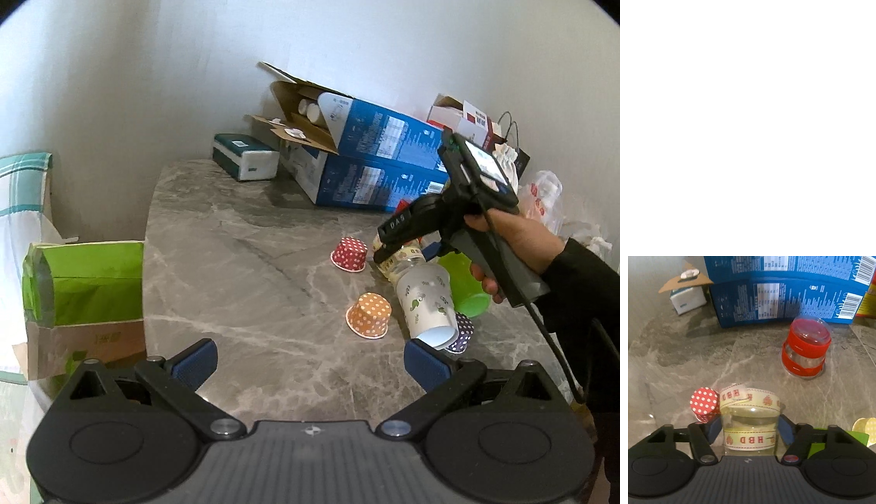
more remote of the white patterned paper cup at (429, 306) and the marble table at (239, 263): The marble table.
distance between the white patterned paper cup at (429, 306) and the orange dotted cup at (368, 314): 2.6in.
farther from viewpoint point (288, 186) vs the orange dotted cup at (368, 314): Point (288, 186).
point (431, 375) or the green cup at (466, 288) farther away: The green cup at (466, 288).
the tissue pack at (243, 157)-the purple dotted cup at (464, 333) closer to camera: The purple dotted cup.
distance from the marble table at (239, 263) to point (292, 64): 19.8in.
